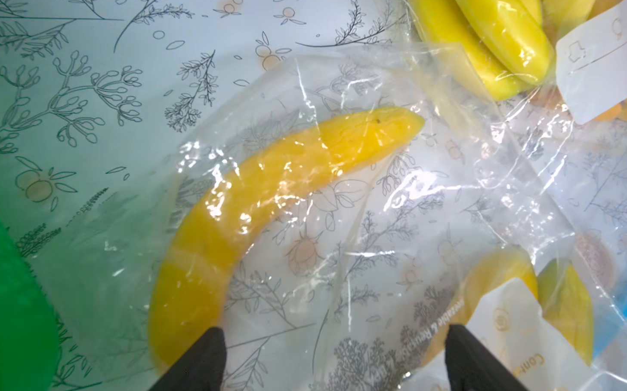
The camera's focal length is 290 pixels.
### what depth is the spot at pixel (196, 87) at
I'd estimate 17.7 centimeters.

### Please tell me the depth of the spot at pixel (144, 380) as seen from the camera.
The camera is 14.4 centimeters from the spot at pixel (144, 380).

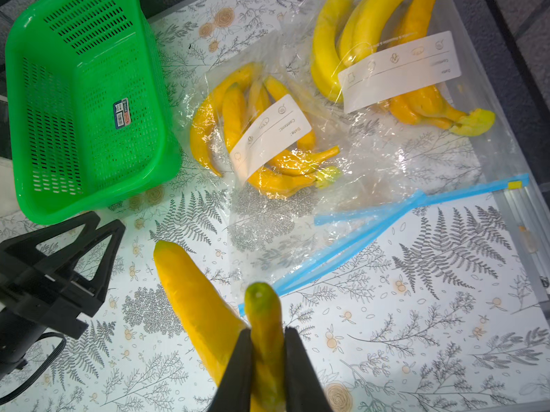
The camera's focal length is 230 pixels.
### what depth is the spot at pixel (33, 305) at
I'd estimate 18.0 centimeters.

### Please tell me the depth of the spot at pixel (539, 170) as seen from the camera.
The camera is 33.6 centimeters from the spot at pixel (539, 170).

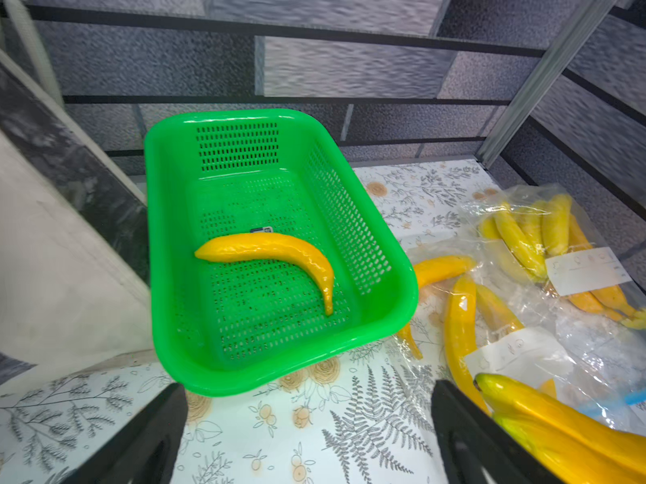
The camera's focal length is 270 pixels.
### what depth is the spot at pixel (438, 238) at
I'd estimate 48.9 centimeters.

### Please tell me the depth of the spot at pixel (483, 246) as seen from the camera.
The camera is 46.7 centimeters from the spot at pixel (483, 246).

